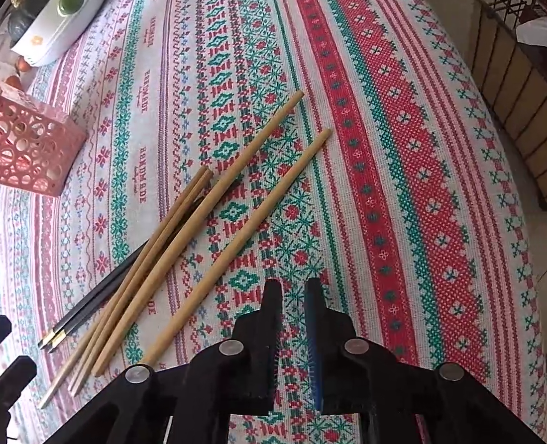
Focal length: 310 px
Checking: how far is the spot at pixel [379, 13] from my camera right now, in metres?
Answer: The depth is 0.139 m.
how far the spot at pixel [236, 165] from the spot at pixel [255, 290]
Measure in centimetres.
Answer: It comes to 6.3 cm.
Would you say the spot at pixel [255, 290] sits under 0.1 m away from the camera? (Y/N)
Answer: N
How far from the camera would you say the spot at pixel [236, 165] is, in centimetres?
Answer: It's roughly 15.5 cm from the lens.
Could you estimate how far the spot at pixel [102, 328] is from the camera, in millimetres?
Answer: Around 178 mm.
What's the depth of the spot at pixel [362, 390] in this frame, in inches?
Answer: Close to 2.5 in.
